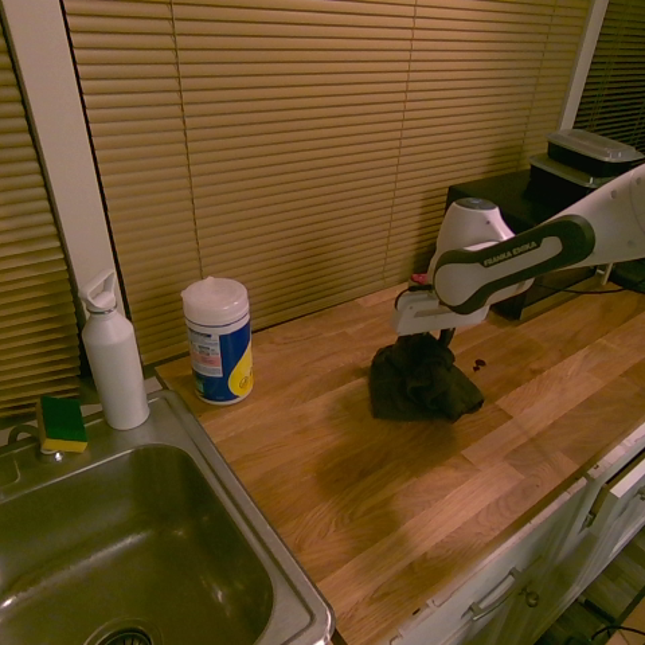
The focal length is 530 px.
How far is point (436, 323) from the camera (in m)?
0.995
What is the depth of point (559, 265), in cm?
68.2
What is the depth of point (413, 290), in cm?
93.7
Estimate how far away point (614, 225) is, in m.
0.642
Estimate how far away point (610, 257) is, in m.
0.668
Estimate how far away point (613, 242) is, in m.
0.650
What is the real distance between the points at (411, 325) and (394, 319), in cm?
3.4
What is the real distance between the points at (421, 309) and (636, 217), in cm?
40.9
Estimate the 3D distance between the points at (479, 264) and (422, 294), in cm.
20.8
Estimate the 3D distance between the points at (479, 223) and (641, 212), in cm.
27.4
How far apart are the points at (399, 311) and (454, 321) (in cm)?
12.2
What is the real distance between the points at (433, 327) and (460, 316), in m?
0.057
